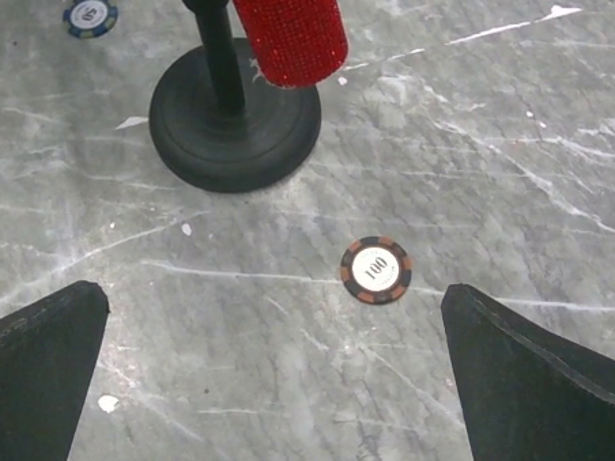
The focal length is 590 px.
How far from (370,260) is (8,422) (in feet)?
0.84

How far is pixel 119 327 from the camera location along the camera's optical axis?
0.33m

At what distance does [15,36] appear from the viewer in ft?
1.37

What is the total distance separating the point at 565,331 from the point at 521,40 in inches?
7.87

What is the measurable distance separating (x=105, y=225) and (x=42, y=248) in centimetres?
3.9

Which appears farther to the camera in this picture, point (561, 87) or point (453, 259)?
point (561, 87)

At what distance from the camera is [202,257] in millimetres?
345

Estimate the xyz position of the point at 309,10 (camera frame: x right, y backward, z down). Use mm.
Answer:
(1, -220, -83)

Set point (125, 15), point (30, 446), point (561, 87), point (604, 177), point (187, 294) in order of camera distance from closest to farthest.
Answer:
point (30, 446) < point (187, 294) < point (604, 177) < point (561, 87) < point (125, 15)

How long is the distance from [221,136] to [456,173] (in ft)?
0.48

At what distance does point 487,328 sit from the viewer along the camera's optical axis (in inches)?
4.64

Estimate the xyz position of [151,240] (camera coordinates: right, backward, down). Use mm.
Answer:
(-93, -351, 6)

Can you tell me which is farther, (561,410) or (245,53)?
(245,53)

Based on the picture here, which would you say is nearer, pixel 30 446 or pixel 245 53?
pixel 30 446

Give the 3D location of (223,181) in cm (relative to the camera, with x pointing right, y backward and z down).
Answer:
(-5.0, -35.2, -2.9)

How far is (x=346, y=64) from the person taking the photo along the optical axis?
39.8cm

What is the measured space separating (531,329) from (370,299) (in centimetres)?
22.1

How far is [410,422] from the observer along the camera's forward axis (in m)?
0.31

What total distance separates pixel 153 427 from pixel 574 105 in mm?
320

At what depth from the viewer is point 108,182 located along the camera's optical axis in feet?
1.20

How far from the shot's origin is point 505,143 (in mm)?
370

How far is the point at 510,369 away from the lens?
0.10 m

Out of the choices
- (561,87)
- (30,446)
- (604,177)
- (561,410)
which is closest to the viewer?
(561,410)
